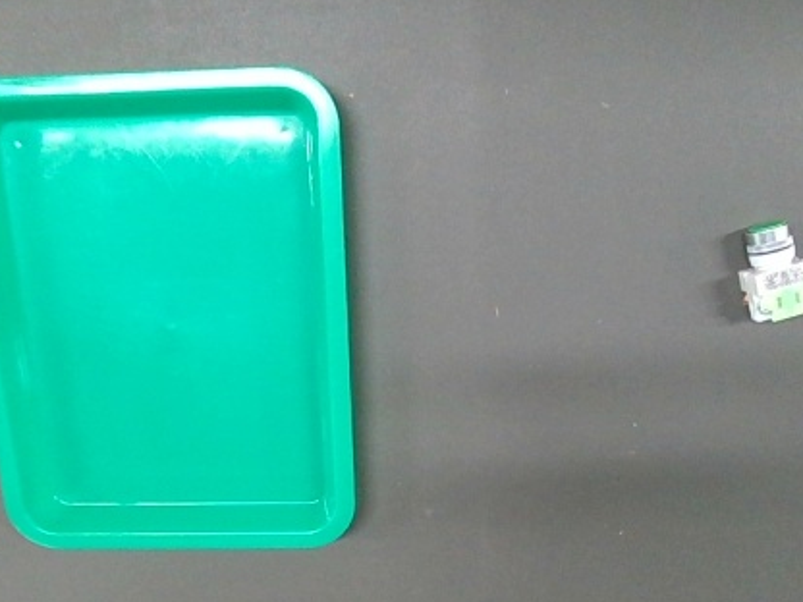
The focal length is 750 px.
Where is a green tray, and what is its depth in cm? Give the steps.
Location: (147, 220)
Edges: (137, 73), (157, 547)
Apparent size = √((157 − 137)² + (547 − 73)²) = 474 px
Physical size ≈ 33.0 cm
Depth = focal length × physical size ÷ apparent size = 750 × 33.0 ÷ 474 = 52.2 cm
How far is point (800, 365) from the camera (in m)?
0.529
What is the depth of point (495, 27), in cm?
48.0
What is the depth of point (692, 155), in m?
0.495
